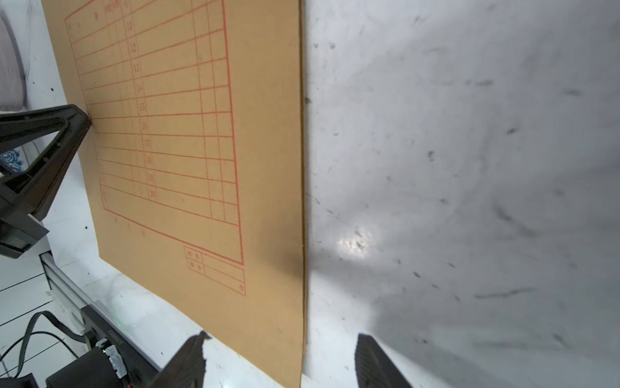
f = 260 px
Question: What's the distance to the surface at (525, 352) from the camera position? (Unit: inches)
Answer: Around 3.2 inches.

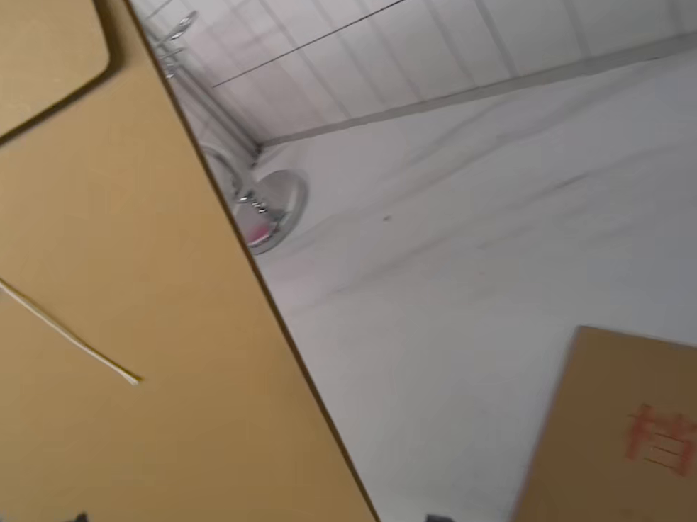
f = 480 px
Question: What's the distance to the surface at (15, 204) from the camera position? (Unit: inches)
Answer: Around 5.3 inches.

